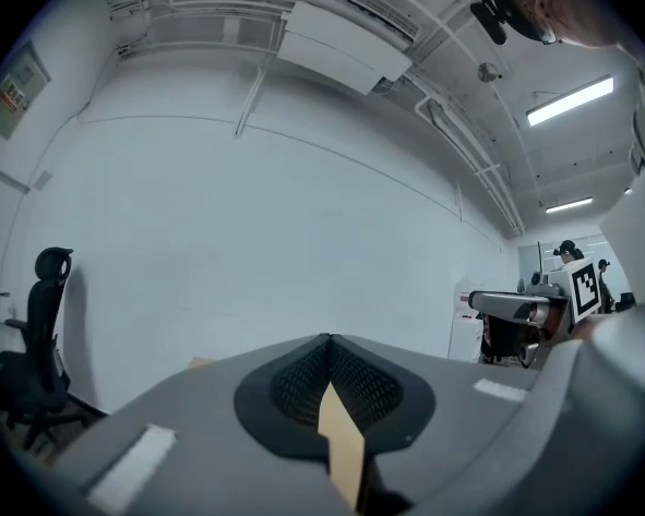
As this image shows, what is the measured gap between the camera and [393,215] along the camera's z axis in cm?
121.0

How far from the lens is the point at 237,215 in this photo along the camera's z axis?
77.7 centimetres

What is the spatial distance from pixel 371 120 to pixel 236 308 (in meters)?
1.89

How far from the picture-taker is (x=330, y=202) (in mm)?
995

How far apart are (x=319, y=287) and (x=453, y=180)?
8.010ft

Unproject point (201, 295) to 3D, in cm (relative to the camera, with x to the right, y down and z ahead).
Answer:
(-57.4, 17.5, 67.5)

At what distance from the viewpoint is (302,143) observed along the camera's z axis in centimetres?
96.5

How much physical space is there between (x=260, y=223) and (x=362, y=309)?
79.5 centimetres

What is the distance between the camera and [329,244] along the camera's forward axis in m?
0.96

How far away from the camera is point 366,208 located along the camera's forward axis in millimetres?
1103

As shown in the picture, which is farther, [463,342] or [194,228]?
[463,342]

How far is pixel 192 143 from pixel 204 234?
1.866 ft

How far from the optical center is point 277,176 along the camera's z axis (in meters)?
0.88

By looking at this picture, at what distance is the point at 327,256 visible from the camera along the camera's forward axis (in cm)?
95.1

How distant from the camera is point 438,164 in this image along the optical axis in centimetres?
170.1

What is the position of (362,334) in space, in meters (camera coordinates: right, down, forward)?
(0.259, 0.495, 0.991)

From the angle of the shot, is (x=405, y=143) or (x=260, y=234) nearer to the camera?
(x=260, y=234)

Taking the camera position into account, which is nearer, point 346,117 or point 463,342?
point 346,117

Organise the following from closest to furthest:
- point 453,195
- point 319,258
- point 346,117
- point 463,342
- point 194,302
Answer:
1. point 194,302
2. point 319,258
3. point 346,117
4. point 463,342
5. point 453,195

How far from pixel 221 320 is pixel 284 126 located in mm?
1233

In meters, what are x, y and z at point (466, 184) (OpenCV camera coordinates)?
(2.368, -1.216, 2.054)

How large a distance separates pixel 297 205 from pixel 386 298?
85.5 centimetres

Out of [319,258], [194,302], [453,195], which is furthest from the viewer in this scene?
[453,195]
